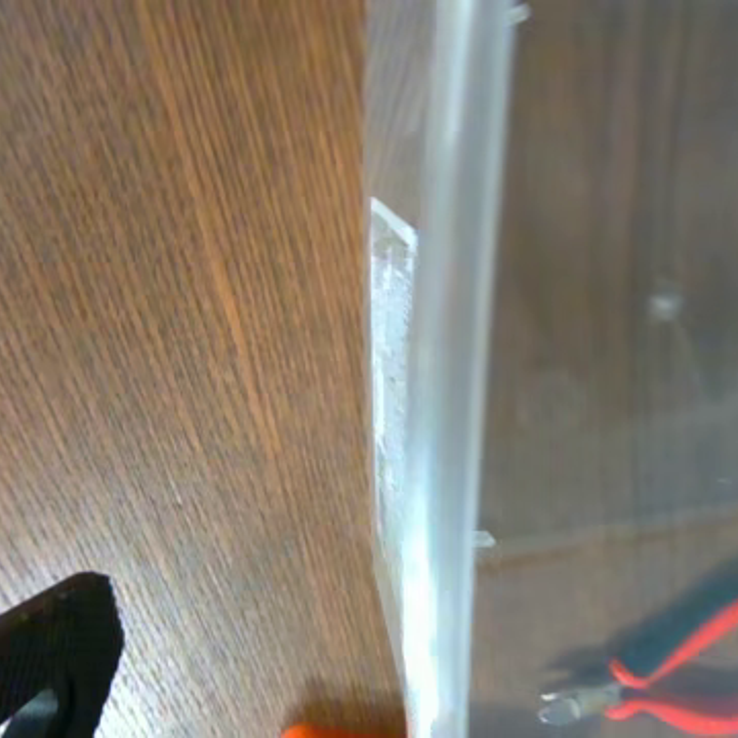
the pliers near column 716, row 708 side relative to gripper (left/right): right
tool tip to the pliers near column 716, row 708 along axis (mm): 108
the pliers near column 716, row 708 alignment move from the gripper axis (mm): 112 right, 166 down
